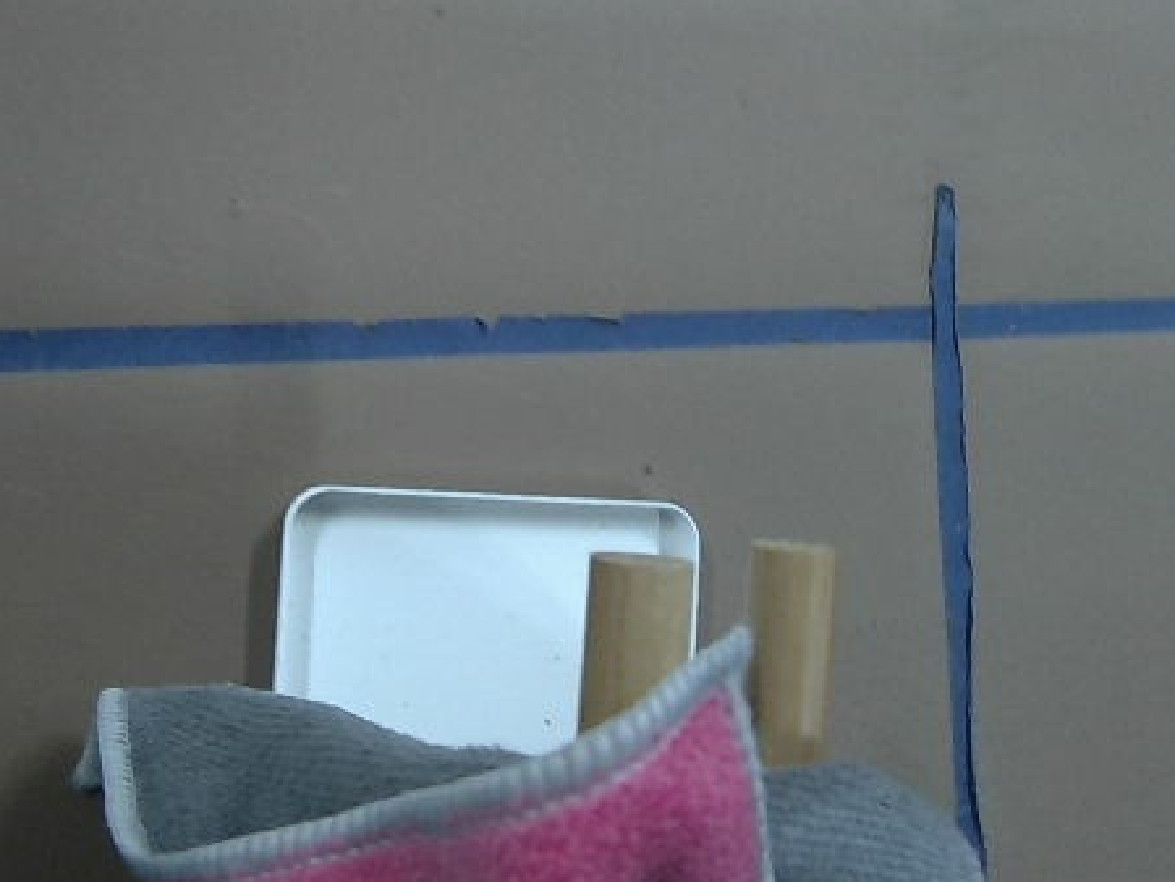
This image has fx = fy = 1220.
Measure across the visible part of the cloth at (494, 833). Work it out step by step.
True span ≈ 12.3 cm
Edge pixels: (111, 833), (956, 833)
Span in pixels = 956 − 111 = 845 px
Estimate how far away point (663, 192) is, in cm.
32.2
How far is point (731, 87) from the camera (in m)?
0.327
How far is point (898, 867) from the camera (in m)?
0.170
